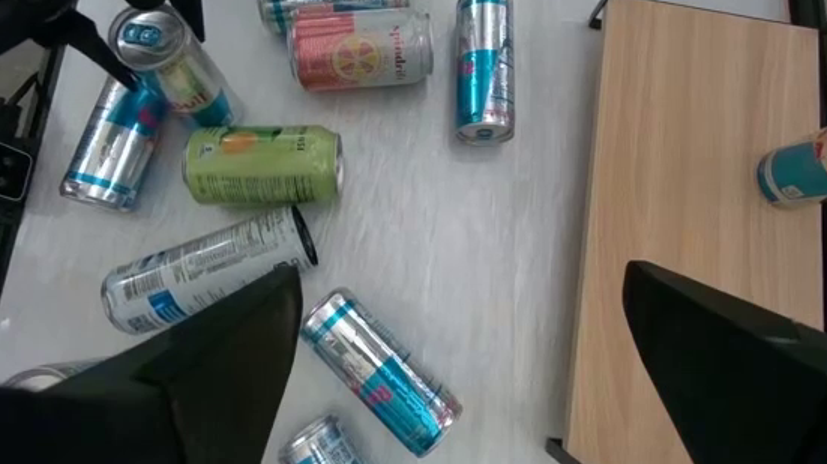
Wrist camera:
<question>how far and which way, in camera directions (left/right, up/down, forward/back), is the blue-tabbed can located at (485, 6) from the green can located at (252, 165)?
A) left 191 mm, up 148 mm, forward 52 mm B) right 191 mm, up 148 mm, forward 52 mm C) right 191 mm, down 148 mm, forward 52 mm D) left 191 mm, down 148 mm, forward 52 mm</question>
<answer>B) right 191 mm, up 148 mm, forward 52 mm</answer>
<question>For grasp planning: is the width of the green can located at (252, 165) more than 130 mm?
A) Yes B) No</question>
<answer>B) No</answer>
